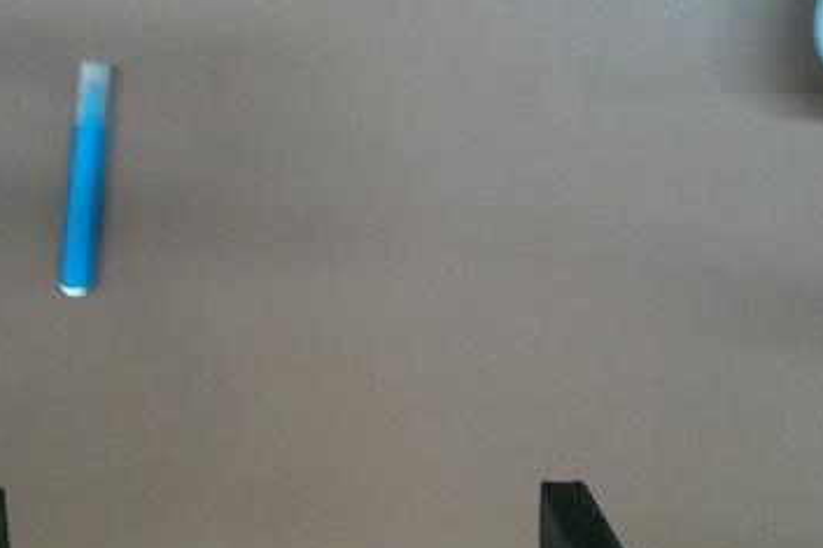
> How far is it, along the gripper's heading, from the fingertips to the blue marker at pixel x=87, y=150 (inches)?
around 13 inches
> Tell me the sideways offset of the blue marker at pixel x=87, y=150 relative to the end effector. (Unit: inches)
5 inches left
